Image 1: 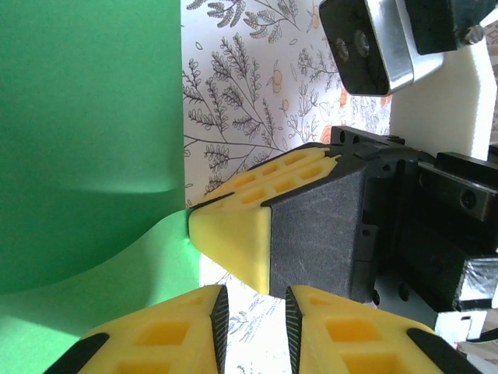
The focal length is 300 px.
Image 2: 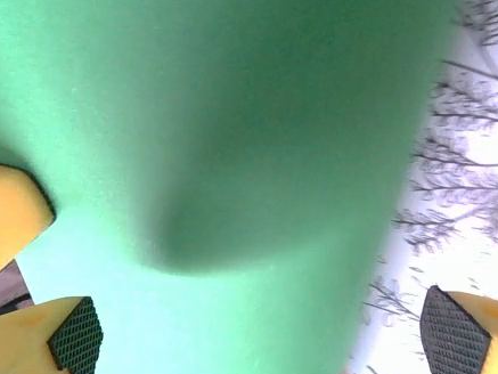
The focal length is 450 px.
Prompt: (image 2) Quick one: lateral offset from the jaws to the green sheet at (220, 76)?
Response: 0.8cm to the left.

